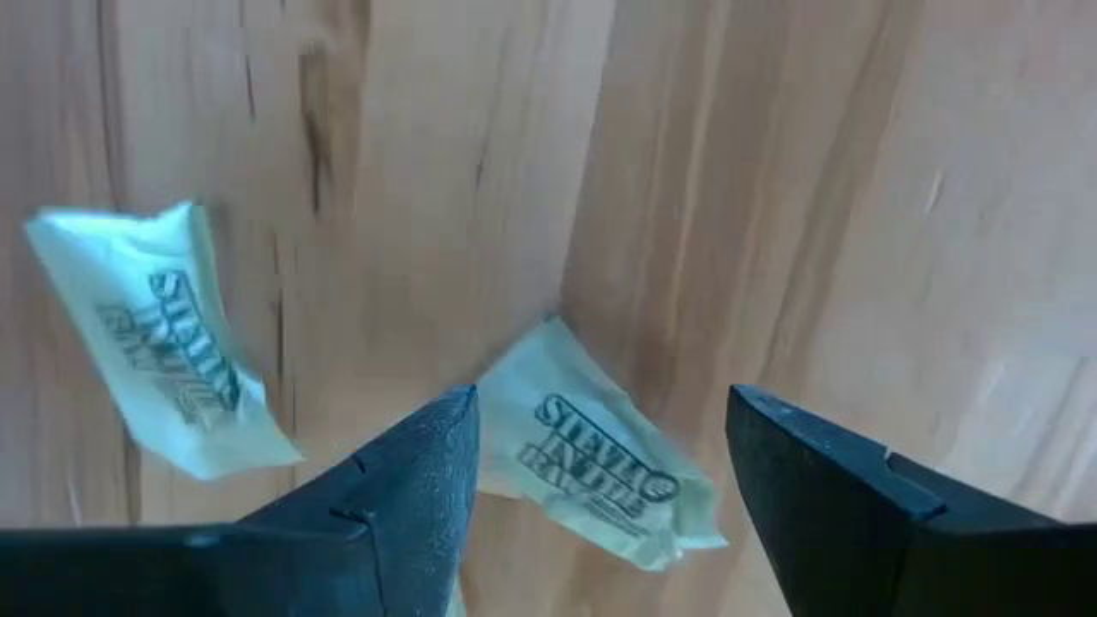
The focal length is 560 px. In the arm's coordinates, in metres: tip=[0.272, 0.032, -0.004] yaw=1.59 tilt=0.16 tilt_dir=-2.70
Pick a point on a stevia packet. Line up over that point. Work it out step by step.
Stevia packet: pixel (590, 461)
Where the gripper would land: (611, 391)
Error right in the picture ≈ -0.003 m
Error up in the picture ≈ -0.017 m
Picture right, in the arm's axes = (cos(yaw), sin(yaw)) = (cos(1.59), sin(1.59)) = (-0.019, 1.000)
Picture up, in the arm's axes = (-sin(yaw), cos(yaw)) = (-1.000, -0.019)
Move = error right · picture right + error up · picture up = -0.003 · (-0.019, 1.000) + (-0.017) · (-1.000, -0.019) = (0.017, -0.003) m
New position = tip + move = (0.272, 0.032) + (0.017, -0.003) = (0.289, 0.029) m
Distance to move = √(0.017² + (-0.003)²) = 0.017 m
Lined up before the move (within 0.02 m)? 0.017 < 0.02, so yes
